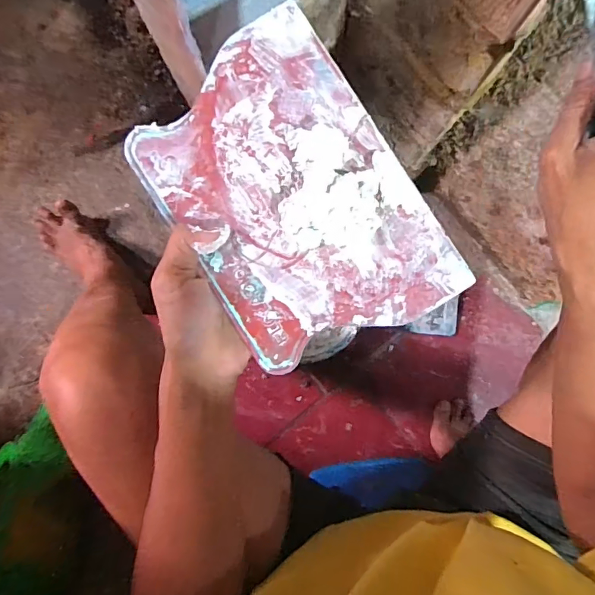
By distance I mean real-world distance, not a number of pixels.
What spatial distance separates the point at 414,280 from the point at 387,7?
336 mm

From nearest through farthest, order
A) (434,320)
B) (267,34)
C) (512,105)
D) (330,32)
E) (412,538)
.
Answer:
1. (267,34)
2. (412,538)
3. (512,105)
4. (330,32)
5. (434,320)

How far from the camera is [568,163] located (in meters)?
0.28

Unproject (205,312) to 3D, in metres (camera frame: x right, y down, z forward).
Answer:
(-0.056, 0.010, 0.285)

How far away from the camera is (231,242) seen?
0.29 m

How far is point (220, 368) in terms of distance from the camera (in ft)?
0.97

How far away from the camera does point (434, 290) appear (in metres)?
0.28

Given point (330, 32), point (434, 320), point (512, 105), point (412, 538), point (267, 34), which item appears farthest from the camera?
point (434, 320)

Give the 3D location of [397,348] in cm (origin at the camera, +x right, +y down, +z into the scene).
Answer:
(17.1, 8.7, 76.2)

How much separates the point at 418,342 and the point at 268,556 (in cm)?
46.8

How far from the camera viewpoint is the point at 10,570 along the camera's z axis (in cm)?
64.2

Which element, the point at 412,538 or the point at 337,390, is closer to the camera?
the point at 412,538

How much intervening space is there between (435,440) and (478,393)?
10.4 centimetres

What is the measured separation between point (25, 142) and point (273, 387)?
2.008 ft

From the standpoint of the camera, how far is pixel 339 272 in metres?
0.29

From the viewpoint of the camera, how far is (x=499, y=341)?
739mm

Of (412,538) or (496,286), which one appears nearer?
(412,538)

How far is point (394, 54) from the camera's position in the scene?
514 mm

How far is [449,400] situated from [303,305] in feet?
1.79

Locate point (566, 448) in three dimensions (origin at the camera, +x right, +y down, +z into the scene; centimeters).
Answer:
(21.3, 12.0, 34.9)

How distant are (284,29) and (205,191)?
4.50 inches

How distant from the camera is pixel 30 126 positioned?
2.789 ft

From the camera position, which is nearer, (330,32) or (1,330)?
(330,32)
